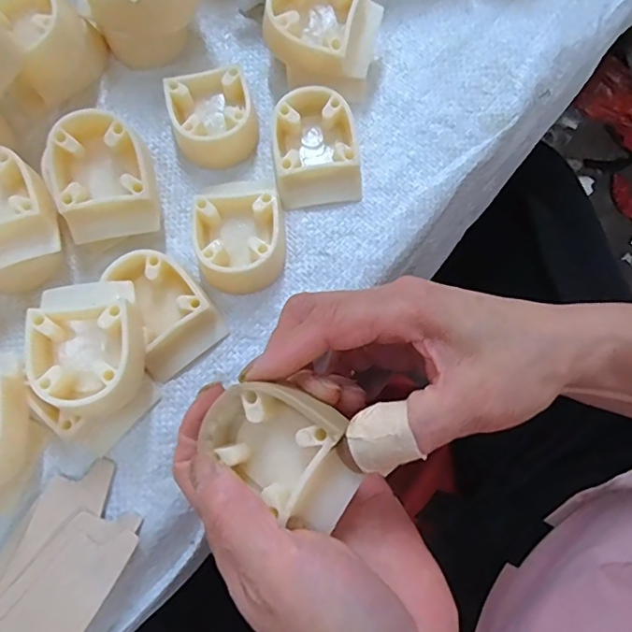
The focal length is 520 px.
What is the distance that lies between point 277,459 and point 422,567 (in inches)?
2.69

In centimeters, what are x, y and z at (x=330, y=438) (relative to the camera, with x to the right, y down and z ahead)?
(0.5, 4.4, 18.9)

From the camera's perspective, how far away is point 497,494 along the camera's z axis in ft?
1.381

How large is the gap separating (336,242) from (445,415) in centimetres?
13.3

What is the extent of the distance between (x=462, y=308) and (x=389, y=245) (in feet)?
0.314

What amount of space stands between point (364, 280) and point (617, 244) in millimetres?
955

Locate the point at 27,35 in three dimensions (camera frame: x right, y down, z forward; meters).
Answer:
(-0.156, -0.152, 0.284)

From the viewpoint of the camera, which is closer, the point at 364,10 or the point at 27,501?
the point at 27,501

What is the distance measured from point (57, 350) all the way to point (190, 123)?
136 mm

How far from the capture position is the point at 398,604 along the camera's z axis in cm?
17.9

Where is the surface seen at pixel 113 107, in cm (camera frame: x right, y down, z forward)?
(-12.0, -12.3, 31.1)

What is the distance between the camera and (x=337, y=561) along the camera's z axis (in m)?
0.177

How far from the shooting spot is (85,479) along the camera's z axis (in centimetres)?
25.8

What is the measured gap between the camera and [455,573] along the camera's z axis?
1.359 feet

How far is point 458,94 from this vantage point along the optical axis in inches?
12.07

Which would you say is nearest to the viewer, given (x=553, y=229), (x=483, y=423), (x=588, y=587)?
(x=483, y=423)

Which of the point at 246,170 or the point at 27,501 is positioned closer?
the point at 27,501

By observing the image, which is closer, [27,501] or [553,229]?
[27,501]

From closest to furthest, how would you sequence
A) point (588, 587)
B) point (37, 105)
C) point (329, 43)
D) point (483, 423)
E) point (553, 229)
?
1. point (483, 423)
2. point (588, 587)
3. point (329, 43)
4. point (37, 105)
5. point (553, 229)

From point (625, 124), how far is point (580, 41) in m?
0.928

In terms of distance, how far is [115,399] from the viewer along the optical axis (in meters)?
0.255

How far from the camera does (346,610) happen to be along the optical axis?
0.164m

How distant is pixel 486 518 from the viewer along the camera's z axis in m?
0.420
